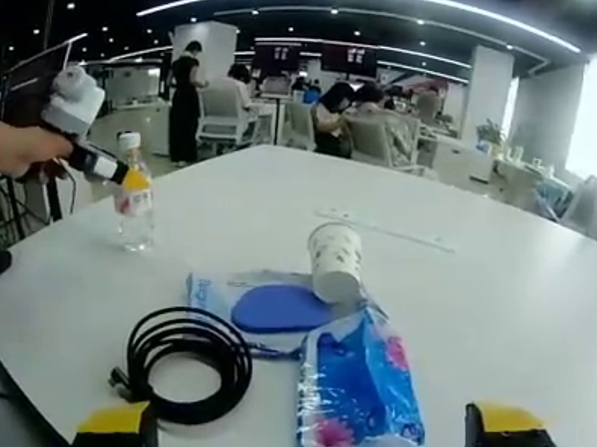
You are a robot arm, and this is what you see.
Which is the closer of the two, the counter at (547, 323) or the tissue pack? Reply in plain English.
Of the counter and the tissue pack, nearest the camera position is the tissue pack.
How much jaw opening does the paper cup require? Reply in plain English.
A grasp on the paper cup requires a jaw opening of about 5.8cm.
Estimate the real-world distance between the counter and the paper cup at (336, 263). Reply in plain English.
From the counter to the paper cup it is 36.4cm.
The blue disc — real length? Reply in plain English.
Lengthwise, the blue disc comes in at around 11.2cm.
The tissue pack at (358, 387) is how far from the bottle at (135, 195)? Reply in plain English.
The 3D distance between the bottle and the tissue pack comes to 37.9cm.
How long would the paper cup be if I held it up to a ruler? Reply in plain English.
Physically, the paper cup is about 10.2cm in length.
